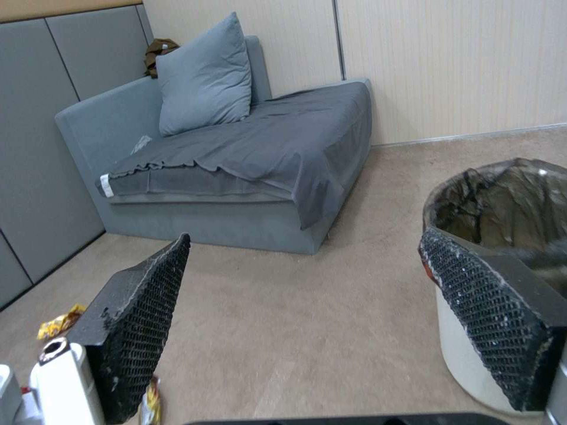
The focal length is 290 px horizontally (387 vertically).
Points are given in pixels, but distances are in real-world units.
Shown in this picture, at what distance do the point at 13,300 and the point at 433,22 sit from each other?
220.9 cm

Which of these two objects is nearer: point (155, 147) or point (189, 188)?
point (189, 188)

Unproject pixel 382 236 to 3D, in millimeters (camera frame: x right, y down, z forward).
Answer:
(353, 54, 1022)

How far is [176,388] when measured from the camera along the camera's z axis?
0.768 metres

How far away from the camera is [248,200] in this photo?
3.440ft

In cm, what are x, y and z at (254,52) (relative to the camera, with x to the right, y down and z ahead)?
(-16.0, -70.9, 166.8)

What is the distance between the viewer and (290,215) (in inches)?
39.79

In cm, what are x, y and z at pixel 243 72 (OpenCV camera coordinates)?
(-21.5, -58.9, 157.4)

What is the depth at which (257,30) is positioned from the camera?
1689mm

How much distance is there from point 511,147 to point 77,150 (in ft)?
7.037

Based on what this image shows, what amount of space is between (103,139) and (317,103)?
48.57 inches

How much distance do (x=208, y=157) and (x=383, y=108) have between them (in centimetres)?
97.2

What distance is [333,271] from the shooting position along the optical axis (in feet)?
3.123

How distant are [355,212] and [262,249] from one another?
1.291 feet

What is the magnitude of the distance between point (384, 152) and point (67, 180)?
174.3 centimetres

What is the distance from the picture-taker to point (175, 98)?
1.704 metres

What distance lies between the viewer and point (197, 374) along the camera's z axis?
0.787 m

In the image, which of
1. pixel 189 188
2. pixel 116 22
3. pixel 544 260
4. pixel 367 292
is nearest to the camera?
pixel 544 260

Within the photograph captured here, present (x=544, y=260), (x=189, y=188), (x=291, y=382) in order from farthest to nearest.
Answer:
1. (x=189, y=188)
2. (x=291, y=382)
3. (x=544, y=260)

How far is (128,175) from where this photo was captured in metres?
1.368

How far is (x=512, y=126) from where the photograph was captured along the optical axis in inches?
51.85

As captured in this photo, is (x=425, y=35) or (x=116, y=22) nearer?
(x=425, y=35)
